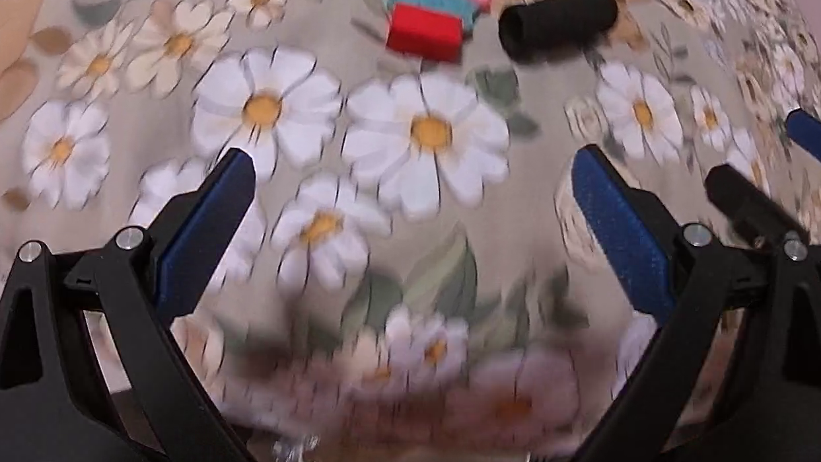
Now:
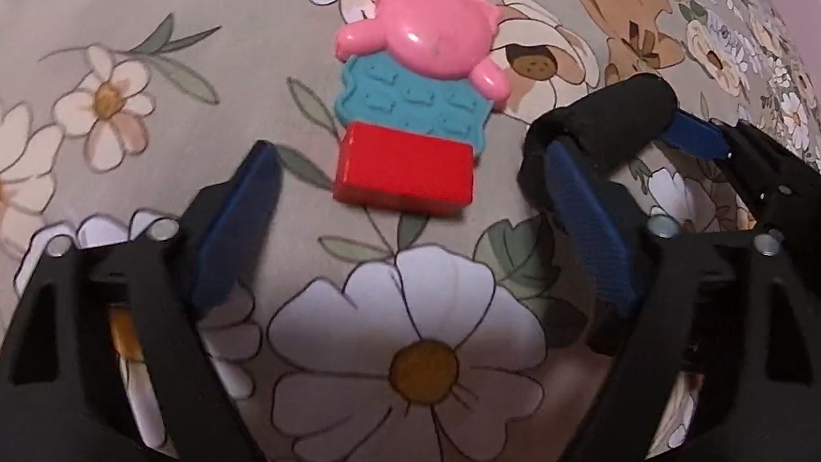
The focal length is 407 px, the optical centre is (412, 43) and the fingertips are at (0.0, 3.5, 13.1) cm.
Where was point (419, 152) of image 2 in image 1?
[431, 20]
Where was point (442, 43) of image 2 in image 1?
out of view
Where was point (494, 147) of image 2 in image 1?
[480, 30]
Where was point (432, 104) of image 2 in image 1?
[442, 5]
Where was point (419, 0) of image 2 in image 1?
out of view
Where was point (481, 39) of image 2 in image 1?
out of view
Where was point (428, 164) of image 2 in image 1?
[436, 27]
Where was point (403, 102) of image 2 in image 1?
[425, 2]
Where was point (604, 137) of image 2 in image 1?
[545, 19]
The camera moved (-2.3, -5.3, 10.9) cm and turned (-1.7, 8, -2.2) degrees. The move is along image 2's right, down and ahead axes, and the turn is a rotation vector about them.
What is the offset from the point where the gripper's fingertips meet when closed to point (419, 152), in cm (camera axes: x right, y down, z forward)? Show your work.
Match in image 1: (431, 20)
Lens distortion: small
With the camera's turn undone = (431, 20) rotated by (1.7, -8, 2.2) degrees = (375, 7)
Shift in y = 7 − 152 = -145 px
Pixels from centre = 7 − 43 = -36 px
Depth = (focal length × move down − pixels from centre × move ahead) ÷ shift = (407 × (-5.3) − (-36) × 10.9) ÷ (-145) = (-2157.1 − (-392.4)) ÷ (-145) = -1764.7 ÷ (-145) = 12.2 cm
Right of the camera = (x − centre x) × depth ÷ focal length = (419 − 412) × 12.2 ÷ 407 = 0.2 cm
Down from the camera = (y − centre y) × depth ÷ focal length = (152 − 43) × 12.2 ÷ 407 = 3.3 cm
From the fingertips = (right, down, depth) − fingertips = (0.2, 3.3, 12.2) − (0.0, 3.5, 13.1) = (0.2, -0.2, -0.9) cm
If I closed now, would that point be between the fingertips? yes
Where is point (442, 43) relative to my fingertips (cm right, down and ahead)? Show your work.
Match in image 1: out of view, so can't triangulate
Depth by eye ≈ 15.5 cm
Right of the camera = (x − centre x) × depth ÷ focal length = (442 − 412) × 15.5 ÷ 407 = 1.1 cm
Down from the camera = (y − centre y) × depth ÷ focal length = (43 − 43) × 15.5 ÷ 407 = 0.0 cm
From the fingertips = (right, down, depth) − fingertips = (1.1, 0.0, 15.5) − (0.0, 3.5, 13.1) = (1.1, -3.5, 2.4) cm
If I closed now, would that point be between the fingertips? no
